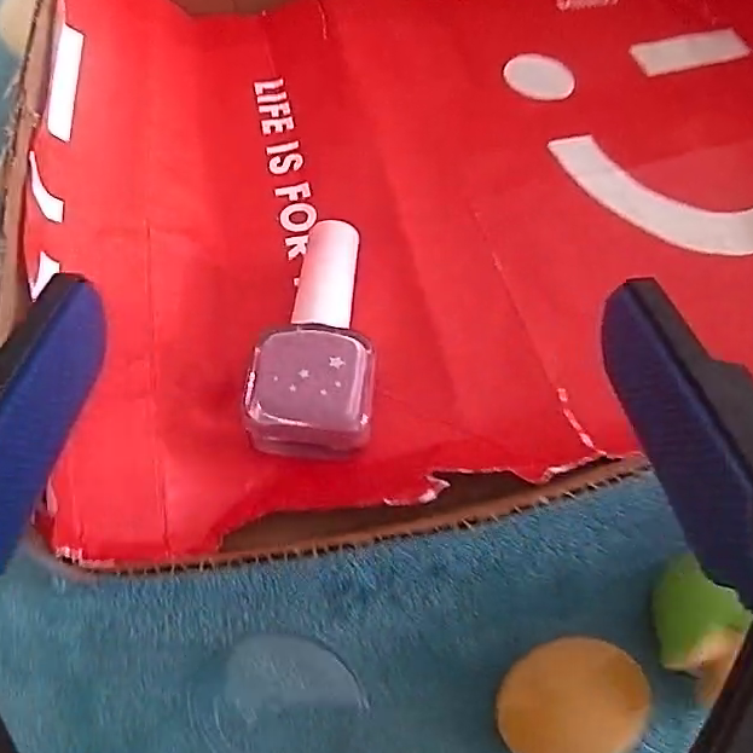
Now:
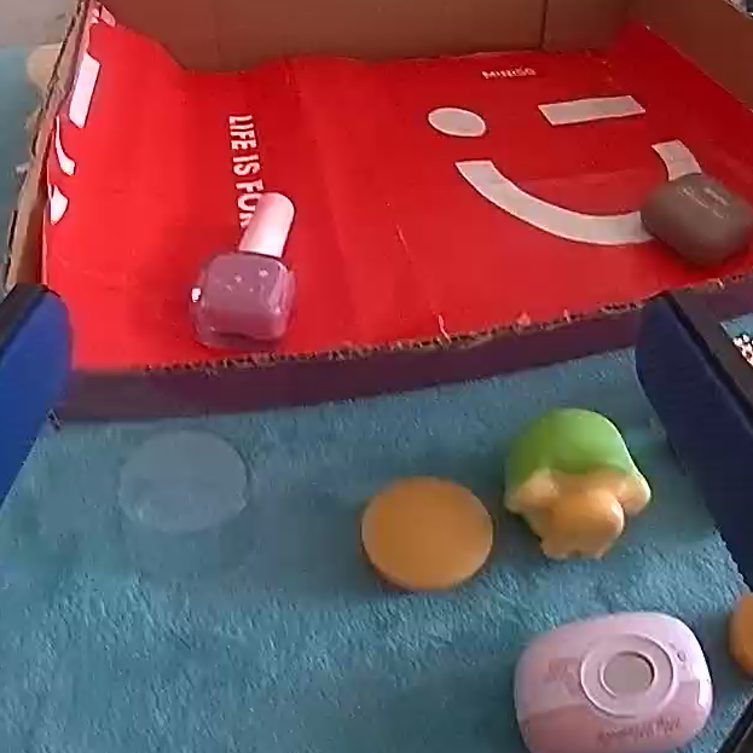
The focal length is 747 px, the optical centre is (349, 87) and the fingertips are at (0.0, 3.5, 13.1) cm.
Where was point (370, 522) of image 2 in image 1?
[507, 708]
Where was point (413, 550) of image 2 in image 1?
[561, 736]
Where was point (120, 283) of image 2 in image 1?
[141, 379]
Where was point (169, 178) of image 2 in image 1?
[188, 186]
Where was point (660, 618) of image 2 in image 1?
out of view
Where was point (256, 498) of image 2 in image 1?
[358, 668]
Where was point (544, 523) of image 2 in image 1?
[706, 677]
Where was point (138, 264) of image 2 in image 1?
[162, 338]
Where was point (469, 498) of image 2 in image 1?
[620, 658]
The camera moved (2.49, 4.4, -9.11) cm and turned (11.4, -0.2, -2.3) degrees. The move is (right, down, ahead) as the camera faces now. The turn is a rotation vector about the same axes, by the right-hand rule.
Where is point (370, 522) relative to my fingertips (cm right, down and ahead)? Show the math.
Match in image 1: (507, 708)
Lens distortion: too large to triangulate
Estimated depth ≈ 18.5 cm
Right of the camera ≈ 0.6 cm
Down from the camera ≈ 12.3 cm
From the fingertips = (right, down, depth) − fingertips = (0.6, 12.3, 18.5) − (0.0, 3.5, 13.1) = (0.6, 8.8, 5.4) cm
Between the fingers? no
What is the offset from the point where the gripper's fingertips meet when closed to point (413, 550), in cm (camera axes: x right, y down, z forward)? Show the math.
Match in image 1: (561, 736)
Lens distortion: too large to triangulate
Estimated depth ≈ 17.7 cm
Right of the camera ≈ 1.8 cm
Down from the camera ≈ 12.8 cm
From the fingertips = (right, down, depth) − fingertips = (1.8, 12.8, 17.7) − (0.0, 3.5, 13.1) = (1.8, 9.3, 4.6) cm
Between the fingers? no
